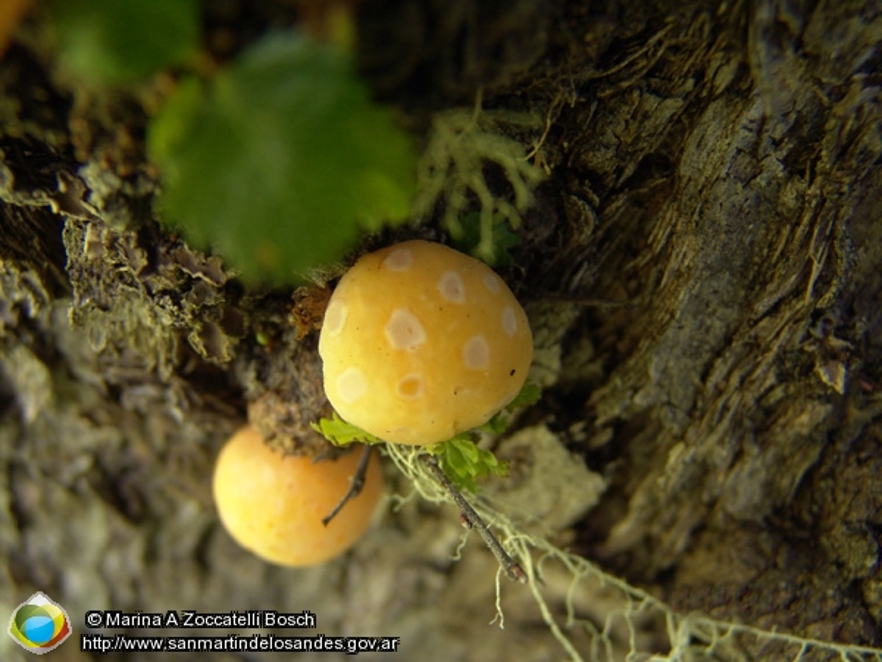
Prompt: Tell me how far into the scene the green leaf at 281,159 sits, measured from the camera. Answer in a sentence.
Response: The distance between the lens and the green leaf at 281,159 is 7.7 cm.

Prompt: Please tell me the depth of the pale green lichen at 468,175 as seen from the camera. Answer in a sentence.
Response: The pale green lichen at 468,175 sits 10.7 cm from the camera.

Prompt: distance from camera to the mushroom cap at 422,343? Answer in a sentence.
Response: From the lens, the mushroom cap at 422,343 is about 10.2 cm away.

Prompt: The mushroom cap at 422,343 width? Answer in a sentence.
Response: The physical width of the mushroom cap at 422,343 comes out to 2.3 cm.

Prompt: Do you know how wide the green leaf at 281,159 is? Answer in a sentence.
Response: From the image, the width of the green leaf at 281,159 is estimated at 2.3 cm.

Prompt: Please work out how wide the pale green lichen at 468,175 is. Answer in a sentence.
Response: The pale green lichen at 468,175 has a width of 1.4 cm.

